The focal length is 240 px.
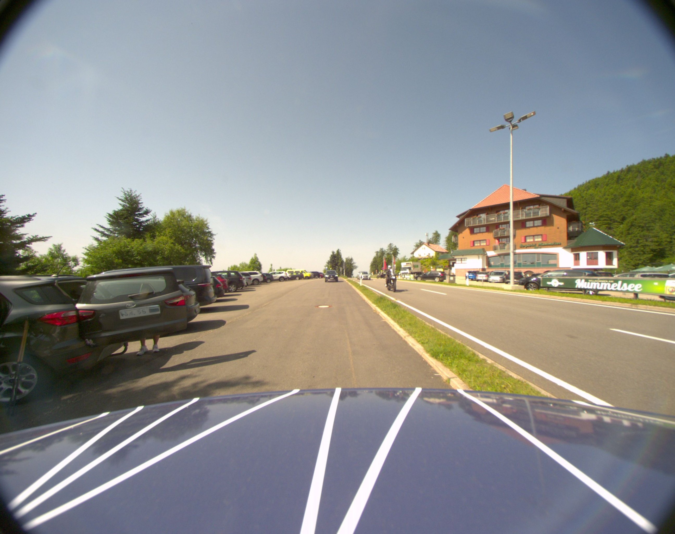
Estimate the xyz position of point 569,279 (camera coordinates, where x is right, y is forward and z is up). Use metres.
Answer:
(10.90, 11.21, -0.48)

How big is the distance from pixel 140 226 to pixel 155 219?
4111 millimetres

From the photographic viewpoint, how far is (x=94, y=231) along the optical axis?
68.6 feet

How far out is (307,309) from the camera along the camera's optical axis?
10.2m

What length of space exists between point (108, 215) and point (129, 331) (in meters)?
25.3

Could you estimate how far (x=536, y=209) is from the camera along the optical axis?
43756 millimetres

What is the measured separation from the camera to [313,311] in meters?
9.64

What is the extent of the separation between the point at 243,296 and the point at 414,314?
11.9 meters

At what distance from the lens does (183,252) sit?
73.3 ft

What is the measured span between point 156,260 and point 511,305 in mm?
24256

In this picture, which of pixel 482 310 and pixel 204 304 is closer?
pixel 482 310

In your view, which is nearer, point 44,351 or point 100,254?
point 44,351

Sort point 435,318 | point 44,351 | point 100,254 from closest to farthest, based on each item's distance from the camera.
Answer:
1. point 44,351
2. point 435,318
3. point 100,254

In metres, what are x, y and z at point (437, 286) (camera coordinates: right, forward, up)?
(8.84, 21.15, -1.52)

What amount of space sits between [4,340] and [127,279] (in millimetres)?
6326

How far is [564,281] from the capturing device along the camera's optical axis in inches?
450

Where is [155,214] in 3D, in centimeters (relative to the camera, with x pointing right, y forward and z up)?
(-1999, 2588, 601)

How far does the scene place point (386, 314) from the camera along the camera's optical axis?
7.88m

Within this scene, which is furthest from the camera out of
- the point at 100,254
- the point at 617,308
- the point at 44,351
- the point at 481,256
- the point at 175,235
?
the point at 481,256

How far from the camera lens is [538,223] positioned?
45.3 metres

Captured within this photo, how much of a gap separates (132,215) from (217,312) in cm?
1972

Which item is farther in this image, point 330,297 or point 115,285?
point 330,297

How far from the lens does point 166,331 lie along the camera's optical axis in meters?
3.65
